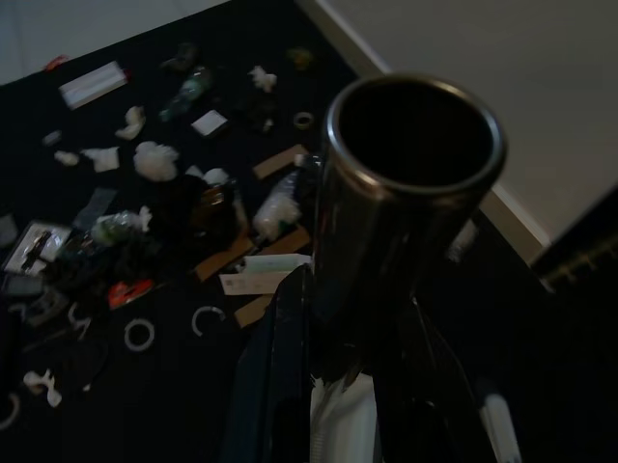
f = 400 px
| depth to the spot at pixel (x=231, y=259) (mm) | 810 |
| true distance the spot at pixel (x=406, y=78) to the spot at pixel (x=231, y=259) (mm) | 771 |
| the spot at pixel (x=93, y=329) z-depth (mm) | 785 |
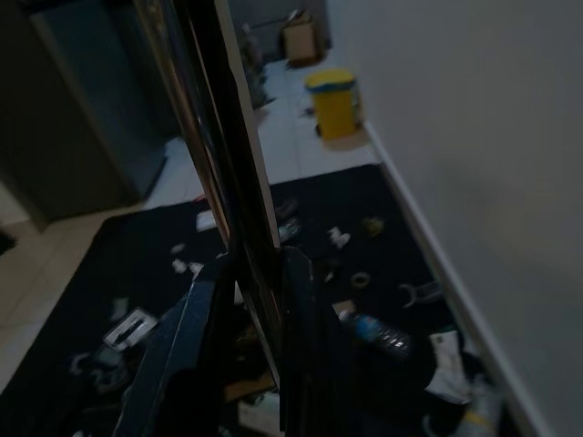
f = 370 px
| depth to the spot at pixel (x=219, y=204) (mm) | 95 |
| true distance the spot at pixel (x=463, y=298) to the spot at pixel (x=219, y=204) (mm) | 898 |
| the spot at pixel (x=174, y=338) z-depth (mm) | 72 |
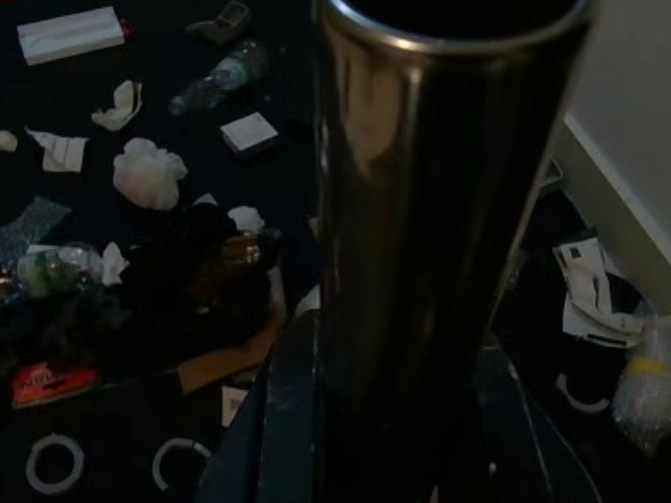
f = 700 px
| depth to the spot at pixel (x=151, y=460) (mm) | 755 |
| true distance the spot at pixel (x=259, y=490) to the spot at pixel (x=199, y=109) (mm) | 1080 |
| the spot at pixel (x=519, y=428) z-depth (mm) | 75 |
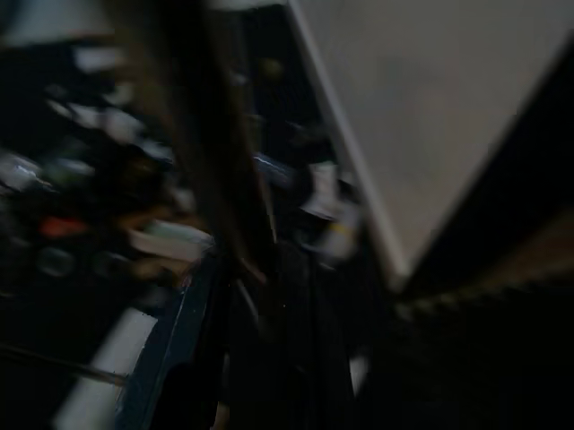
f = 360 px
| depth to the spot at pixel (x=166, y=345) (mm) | 68 |
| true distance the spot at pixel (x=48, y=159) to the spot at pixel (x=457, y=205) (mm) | 1073 |
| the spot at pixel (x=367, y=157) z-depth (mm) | 803 |
